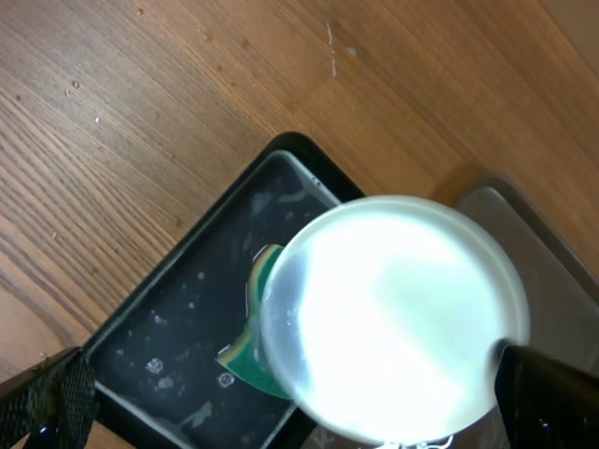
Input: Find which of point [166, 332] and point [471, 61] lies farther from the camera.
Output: Point [471, 61], I'd say.
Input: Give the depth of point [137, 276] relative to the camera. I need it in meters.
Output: Its depth is about 0.331 m.
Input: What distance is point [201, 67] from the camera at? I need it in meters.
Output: 0.358 m or so.
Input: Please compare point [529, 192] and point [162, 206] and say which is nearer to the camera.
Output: The nearer one is point [162, 206].
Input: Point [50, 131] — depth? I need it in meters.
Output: Looks like 0.316 m.
